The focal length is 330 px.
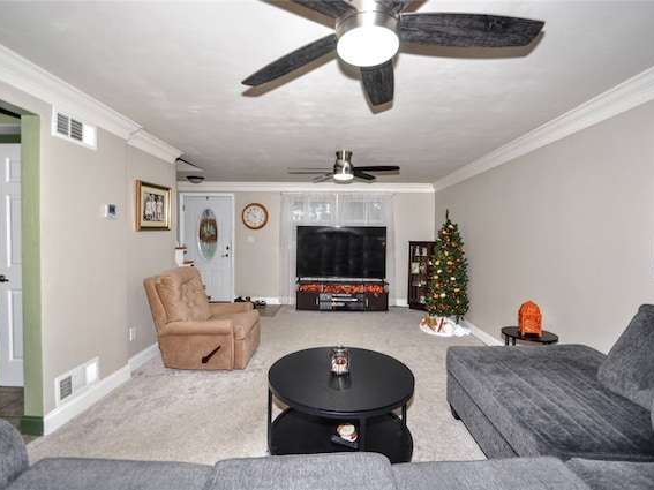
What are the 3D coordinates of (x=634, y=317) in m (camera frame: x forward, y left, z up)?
(1.99, -1.85, -0.44)

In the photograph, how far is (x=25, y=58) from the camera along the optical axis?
6.35 feet

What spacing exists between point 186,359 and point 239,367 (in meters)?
0.52

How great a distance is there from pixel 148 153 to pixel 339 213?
3.68 metres

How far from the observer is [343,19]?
120 centimetres

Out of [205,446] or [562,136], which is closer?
[205,446]

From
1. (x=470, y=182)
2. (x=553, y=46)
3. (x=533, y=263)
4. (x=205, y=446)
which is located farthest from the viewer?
(x=470, y=182)

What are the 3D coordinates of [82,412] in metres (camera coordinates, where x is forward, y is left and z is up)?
(2.55, 1.89, -1.29)

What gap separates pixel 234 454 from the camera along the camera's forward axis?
210cm

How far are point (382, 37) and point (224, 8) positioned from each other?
80 cm

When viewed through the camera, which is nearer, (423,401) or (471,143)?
(423,401)

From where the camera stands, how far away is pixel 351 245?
630 centimetres

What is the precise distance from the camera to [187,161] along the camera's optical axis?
463 cm

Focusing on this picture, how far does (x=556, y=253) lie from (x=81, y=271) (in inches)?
160

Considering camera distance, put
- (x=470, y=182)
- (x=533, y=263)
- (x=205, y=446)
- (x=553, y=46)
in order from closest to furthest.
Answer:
(x=553, y=46) < (x=205, y=446) < (x=533, y=263) < (x=470, y=182)

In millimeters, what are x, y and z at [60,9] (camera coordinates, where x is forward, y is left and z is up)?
(1501, 1212, 1071)

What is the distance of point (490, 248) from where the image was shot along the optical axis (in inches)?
167

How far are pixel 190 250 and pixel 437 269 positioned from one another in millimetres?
4702

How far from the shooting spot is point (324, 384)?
2023 mm

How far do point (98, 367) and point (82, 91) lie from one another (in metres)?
2.17

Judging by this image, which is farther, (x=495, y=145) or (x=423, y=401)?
(x=495, y=145)

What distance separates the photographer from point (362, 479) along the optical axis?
1035 mm

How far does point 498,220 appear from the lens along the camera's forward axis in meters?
4.04
